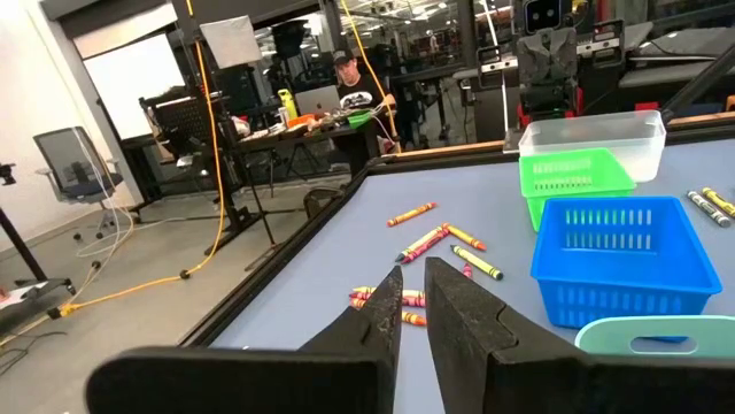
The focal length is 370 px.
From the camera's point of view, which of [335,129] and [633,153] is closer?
[633,153]

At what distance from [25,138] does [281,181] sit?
2.37 metres

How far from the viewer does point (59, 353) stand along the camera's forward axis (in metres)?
1.98

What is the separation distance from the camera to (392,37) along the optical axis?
10.545 feet

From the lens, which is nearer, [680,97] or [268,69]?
[680,97]

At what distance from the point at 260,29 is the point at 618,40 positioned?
11.591 feet

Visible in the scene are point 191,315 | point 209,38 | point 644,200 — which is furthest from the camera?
point 209,38

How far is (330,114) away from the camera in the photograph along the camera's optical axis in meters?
2.42

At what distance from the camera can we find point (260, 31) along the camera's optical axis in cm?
341.2

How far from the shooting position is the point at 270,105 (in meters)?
2.86

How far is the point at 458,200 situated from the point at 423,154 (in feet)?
0.86

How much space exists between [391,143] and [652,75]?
170.6 cm

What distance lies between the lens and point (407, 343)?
0.33 m

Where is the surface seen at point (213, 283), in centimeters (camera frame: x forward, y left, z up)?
(232.5, 99.0, -45.5)

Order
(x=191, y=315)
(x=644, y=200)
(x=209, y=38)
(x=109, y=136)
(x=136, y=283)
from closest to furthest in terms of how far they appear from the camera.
(x=644, y=200)
(x=191, y=315)
(x=136, y=283)
(x=209, y=38)
(x=109, y=136)

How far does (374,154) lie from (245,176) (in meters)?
1.69

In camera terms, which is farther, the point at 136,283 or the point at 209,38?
the point at 209,38

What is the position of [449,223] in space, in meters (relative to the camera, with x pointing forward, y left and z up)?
(0.515, -0.109, -0.018)

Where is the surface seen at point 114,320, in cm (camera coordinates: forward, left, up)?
(218.0, 152.0, -64.8)

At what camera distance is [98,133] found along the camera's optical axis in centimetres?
389.9

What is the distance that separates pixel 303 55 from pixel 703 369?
3.70 m

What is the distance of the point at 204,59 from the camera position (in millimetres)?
2132

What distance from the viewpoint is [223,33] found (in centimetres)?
324.5
